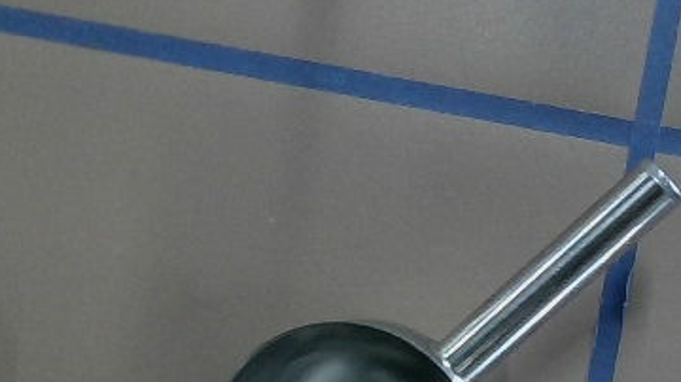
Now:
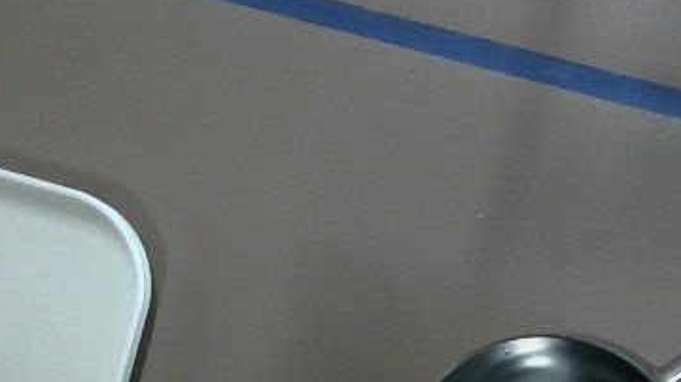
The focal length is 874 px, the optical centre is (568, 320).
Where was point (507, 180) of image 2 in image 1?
[294, 183]
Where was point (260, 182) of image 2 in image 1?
[52, 204]
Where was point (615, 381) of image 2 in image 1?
[400, 357]
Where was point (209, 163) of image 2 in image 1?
out of view
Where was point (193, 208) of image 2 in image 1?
out of view
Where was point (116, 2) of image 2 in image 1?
out of view
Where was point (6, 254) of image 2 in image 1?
out of view
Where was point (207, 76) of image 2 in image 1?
out of view
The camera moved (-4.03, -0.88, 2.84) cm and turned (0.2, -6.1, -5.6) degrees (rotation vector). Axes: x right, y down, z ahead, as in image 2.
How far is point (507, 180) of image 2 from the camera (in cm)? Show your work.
In image 1: (294, 183)
Lens distortion: small
Corrected for the turn = (294, 183) rotated by (-0.2, 6.1, 5.6) degrees = (407, 169)
Disparity in x = 407 − 507 = -100 px
Pixels from centre = 407 − 568 = -161 px
Depth = (focal length × move right − pixels from centre × move ahead) ÷ disparity = (874 × (-4.03) − (-161) × 2.84) ÷ (-100) = (-3522.22 − (-457.24)) ÷ (-100) = -3064.98 ÷ (-100) = 30.6 cm
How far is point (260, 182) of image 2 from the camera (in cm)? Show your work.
In image 1: (52, 204)
Lens distortion: small
Corrected for the turn = (52, 204) rotated by (-0.2, 6.1, 5.6) degrees = (183, 170)
Disparity in x = 183 − 260 = -77 px
Pixels from centre = 183 − 568 = -385 px
Depth = (focal length × move right − pixels from centre × move ahead) ÷ disparity = (874 × (-4.03) − (-385) × 2.84) ÷ (-77) = (-3522.22 − (-1093.4)) ÷ (-77) = -2428.82 ÷ (-77) = 31.5 cm
